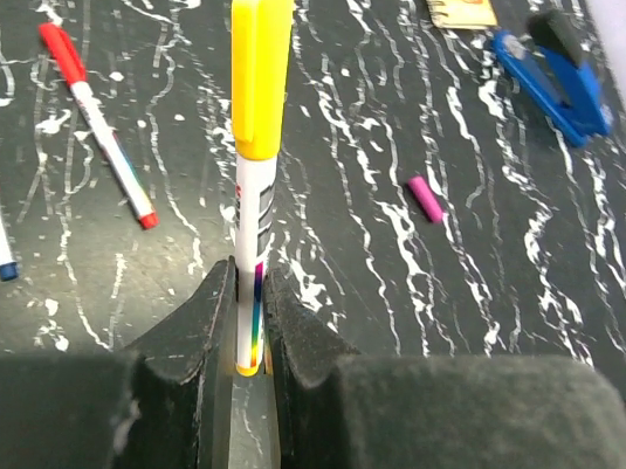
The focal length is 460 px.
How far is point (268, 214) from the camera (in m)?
0.13
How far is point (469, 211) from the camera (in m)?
0.41
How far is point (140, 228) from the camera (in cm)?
28.9
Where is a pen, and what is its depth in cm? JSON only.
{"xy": [56, 39], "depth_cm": 28.4}
